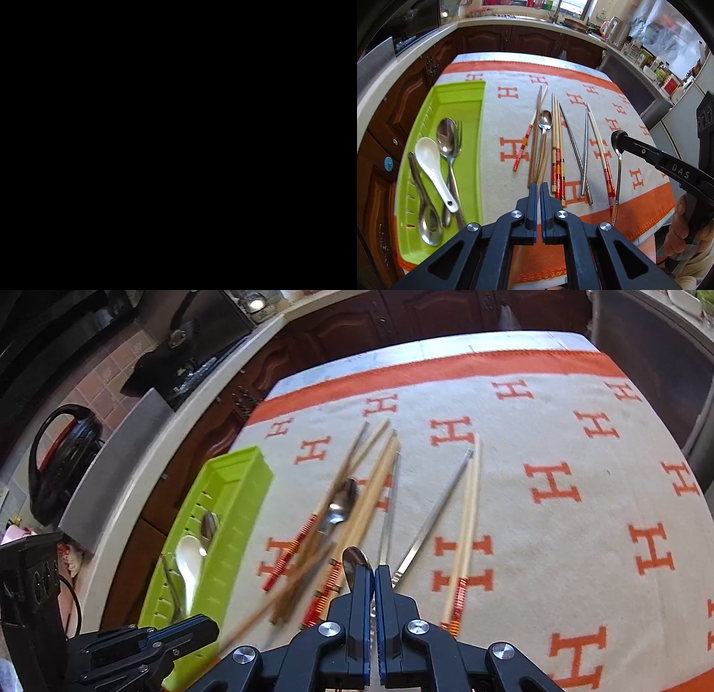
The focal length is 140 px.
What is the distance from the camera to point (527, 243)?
6.4 centimetres

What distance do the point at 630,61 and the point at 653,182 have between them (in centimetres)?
86.9

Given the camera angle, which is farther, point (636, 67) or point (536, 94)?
point (636, 67)

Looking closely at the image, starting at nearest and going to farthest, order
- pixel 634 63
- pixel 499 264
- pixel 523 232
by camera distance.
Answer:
pixel 499 264
pixel 523 232
pixel 634 63

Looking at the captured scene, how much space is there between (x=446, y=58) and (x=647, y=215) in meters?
1.031

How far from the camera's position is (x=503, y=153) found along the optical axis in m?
0.217

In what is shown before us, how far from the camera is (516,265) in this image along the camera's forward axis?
130 millimetres

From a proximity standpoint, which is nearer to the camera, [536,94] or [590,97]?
[536,94]

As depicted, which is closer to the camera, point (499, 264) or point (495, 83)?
point (499, 264)

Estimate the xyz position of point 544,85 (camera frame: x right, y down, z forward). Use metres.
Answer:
(0.024, -0.159, 0.349)

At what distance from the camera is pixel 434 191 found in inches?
6.10

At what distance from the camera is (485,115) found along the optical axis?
0.252m

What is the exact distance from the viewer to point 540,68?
0.404 m

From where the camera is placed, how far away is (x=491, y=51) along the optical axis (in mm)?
758

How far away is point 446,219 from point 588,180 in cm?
23.1

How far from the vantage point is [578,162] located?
0.238 meters

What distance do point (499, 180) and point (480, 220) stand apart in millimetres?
70

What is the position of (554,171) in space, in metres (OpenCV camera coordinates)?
(0.029, 0.041, 0.213)

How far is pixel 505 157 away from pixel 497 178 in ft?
0.124

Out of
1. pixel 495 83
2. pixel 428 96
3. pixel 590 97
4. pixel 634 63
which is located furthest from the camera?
pixel 634 63

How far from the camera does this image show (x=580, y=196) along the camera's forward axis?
8.00 inches

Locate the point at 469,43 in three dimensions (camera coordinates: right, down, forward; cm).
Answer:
(-43.2, -68.0, 66.0)

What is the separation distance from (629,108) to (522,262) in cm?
55.4
